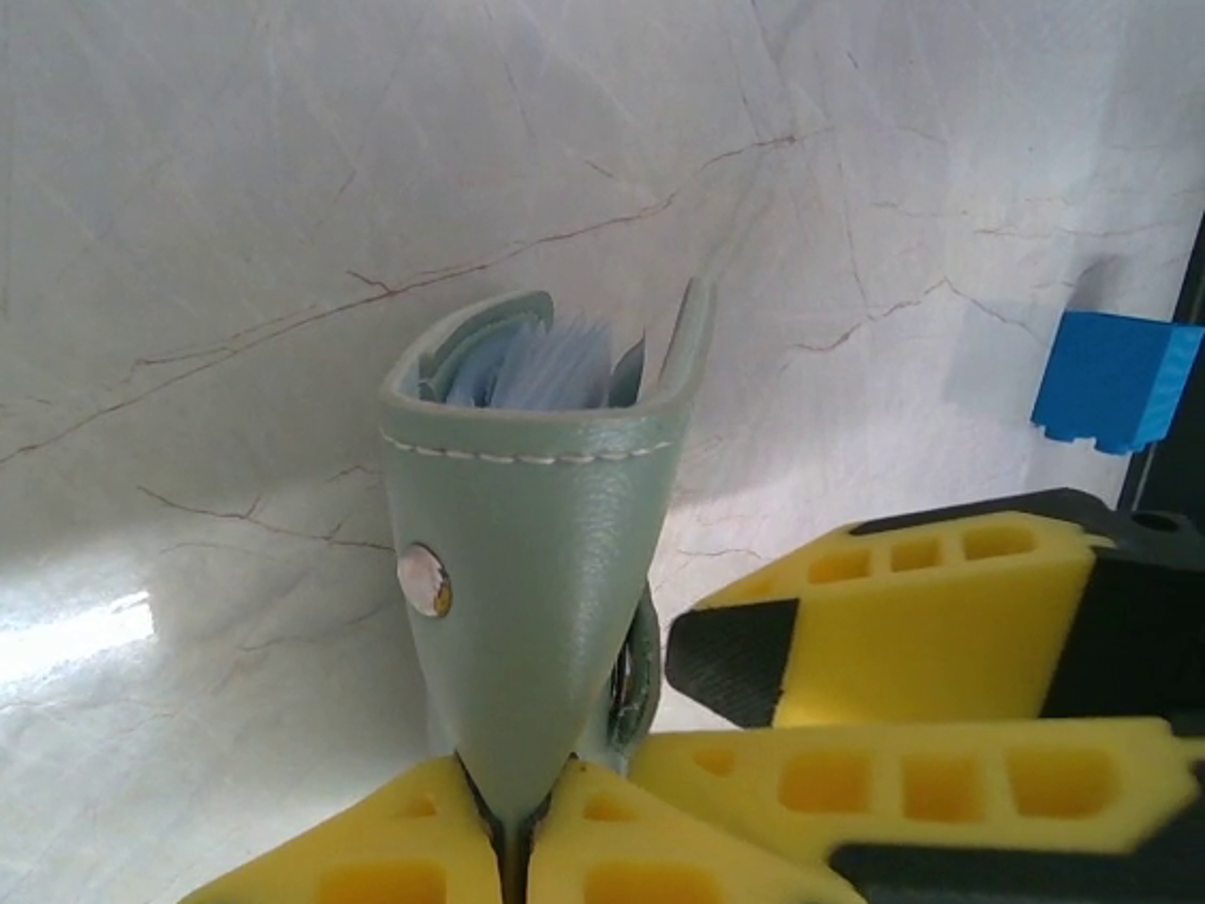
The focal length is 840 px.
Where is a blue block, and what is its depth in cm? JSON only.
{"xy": [1116, 381], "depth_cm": 26.8}
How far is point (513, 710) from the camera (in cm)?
7.2
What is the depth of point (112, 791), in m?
0.125
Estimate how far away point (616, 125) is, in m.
0.141
